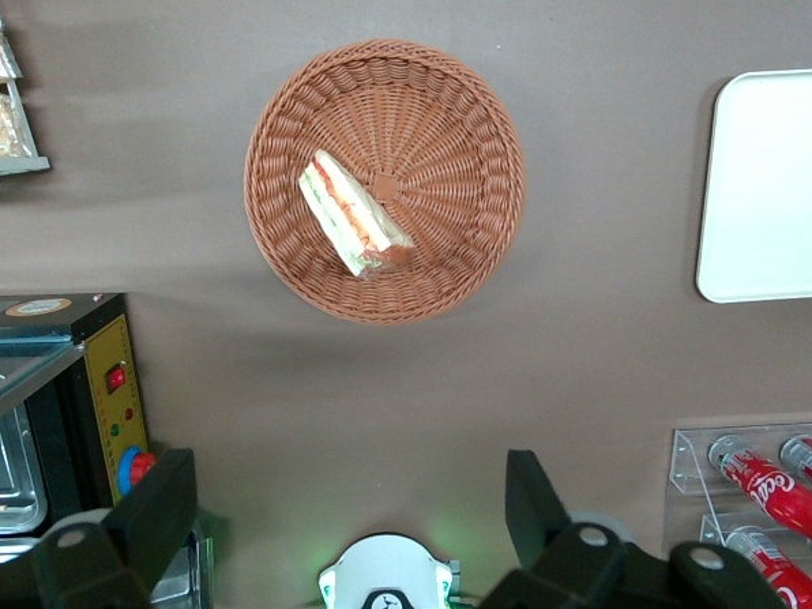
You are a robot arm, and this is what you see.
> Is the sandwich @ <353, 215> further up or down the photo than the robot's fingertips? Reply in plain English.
The sandwich @ <353, 215> is further up in the photo.
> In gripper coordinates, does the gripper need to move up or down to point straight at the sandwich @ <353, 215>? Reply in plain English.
Go up.
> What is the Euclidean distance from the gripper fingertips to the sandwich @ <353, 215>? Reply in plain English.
It's 37.3cm.
